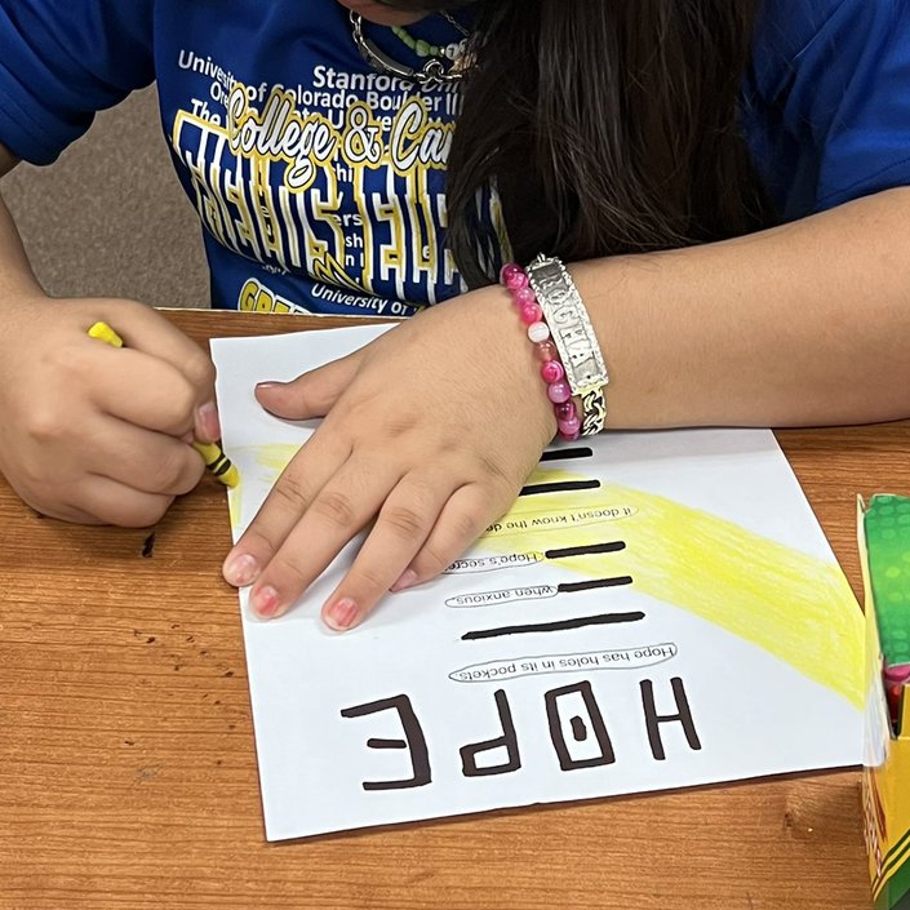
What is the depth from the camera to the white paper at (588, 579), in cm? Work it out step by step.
Edges: (240, 612), (862, 612)
Physical size parallel to the image plane ≈ 24.2 cm
Apparent size = 862 − 240 = 622 px
Focal length ≈ 1540 px
Depth = focal length × physical size ÷ apparent size = 1540 × 24.2 ÷ 622 = 59.9 cm
